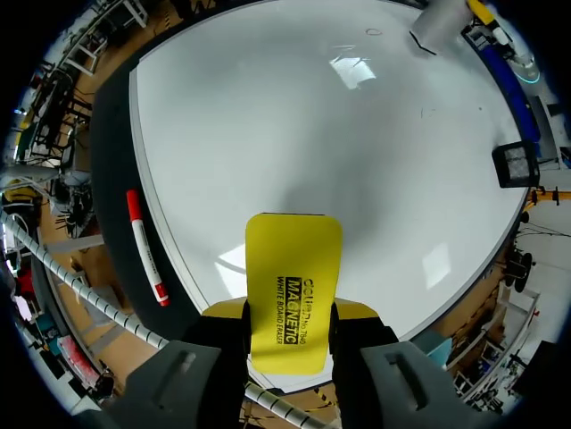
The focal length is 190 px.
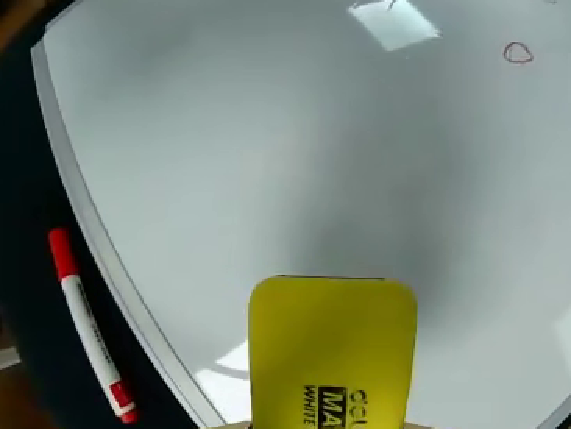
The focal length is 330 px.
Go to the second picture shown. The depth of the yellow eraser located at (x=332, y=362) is 79 millimeters.
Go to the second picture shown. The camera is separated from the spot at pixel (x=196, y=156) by 200 millimeters.
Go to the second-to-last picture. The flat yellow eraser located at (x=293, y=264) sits 88 millimeters from the camera.
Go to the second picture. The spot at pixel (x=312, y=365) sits 79 millimeters from the camera.
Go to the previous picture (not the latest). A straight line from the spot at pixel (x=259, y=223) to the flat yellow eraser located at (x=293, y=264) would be 26 millimeters long.
